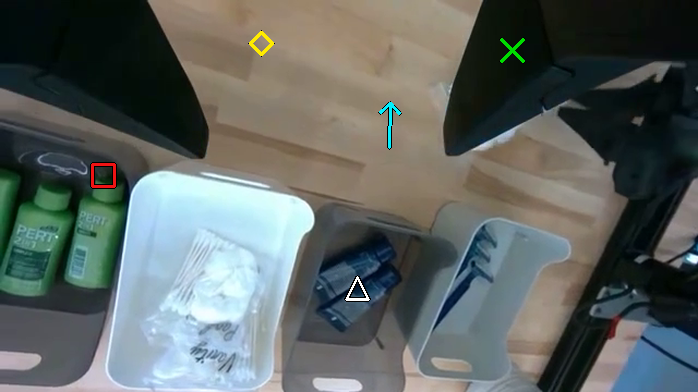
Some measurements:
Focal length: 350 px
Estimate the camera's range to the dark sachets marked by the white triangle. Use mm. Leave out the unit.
405

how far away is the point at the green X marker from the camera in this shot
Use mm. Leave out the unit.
70

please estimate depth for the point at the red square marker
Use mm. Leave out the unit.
314

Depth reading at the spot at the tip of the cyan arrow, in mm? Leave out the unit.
374

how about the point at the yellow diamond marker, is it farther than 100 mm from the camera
yes

